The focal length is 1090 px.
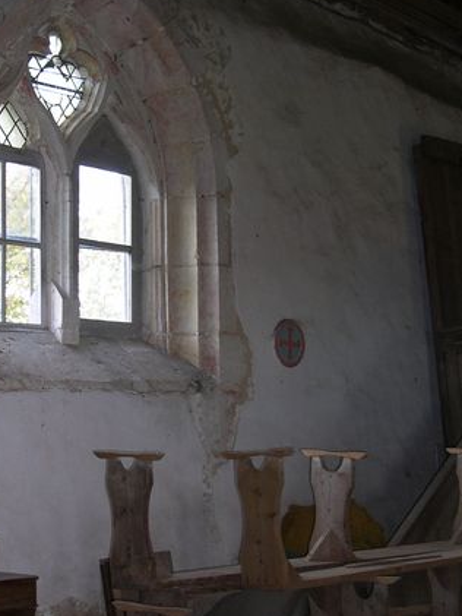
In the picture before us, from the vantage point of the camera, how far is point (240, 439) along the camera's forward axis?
679 centimetres

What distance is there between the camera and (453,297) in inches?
341

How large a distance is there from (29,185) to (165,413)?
1.57 metres

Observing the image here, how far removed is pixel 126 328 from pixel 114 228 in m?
0.64

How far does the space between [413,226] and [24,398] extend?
13.3 feet

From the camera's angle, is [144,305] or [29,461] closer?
[29,461]

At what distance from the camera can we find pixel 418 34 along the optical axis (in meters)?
9.24

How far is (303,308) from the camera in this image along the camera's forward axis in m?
7.47

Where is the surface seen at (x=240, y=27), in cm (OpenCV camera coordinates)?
(6, -187, 736)

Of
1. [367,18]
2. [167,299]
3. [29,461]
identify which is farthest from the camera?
[367,18]

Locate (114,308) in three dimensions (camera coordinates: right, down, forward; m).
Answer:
(-0.73, 0.00, 6.84)

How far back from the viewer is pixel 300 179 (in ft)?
25.1

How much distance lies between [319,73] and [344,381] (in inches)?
87.7

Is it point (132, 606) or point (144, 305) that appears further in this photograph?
point (144, 305)

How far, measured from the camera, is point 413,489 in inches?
316

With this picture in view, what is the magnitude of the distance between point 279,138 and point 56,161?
5.69 feet

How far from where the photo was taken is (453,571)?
5.91m

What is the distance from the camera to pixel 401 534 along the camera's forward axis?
6.54 metres

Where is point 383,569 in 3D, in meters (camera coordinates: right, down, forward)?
(0.69, 1.18, 4.90)

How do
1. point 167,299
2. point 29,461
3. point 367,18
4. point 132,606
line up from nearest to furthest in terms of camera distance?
point 132,606 < point 29,461 < point 167,299 < point 367,18

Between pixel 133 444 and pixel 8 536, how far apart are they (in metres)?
1.01

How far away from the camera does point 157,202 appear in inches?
278

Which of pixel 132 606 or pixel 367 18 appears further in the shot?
pixel 367 18
